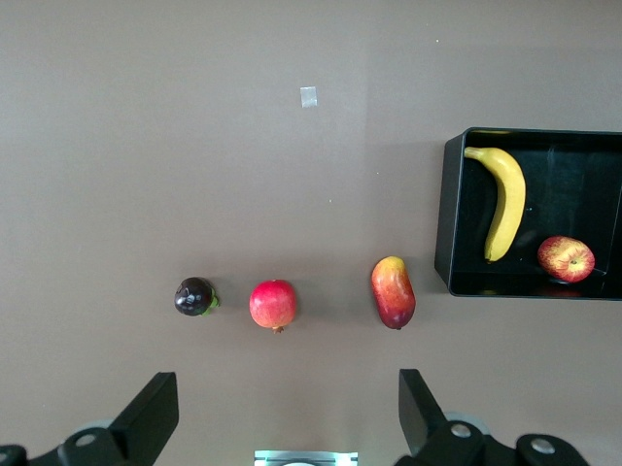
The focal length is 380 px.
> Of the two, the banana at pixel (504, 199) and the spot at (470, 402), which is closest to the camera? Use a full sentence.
Comparing how far the banana at pixel (504, 199) and the spot at (470, 402) are from the camera, the nearer is the banana at pixel (504, 199).
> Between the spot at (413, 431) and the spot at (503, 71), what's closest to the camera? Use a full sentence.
Looking at the spot at (413, 431) and the spot at (503, 71), the camera sits closer to the spot at (413, 431).
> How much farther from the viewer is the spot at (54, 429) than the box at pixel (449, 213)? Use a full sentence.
Depth-wise, the spot at (54, 429) exceeds the box at pixel (449, 213) by 144 millimetres.
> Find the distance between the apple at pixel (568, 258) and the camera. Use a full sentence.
Measured from the camera, the apple at pixel (568, 258) is 576 millimetres away.
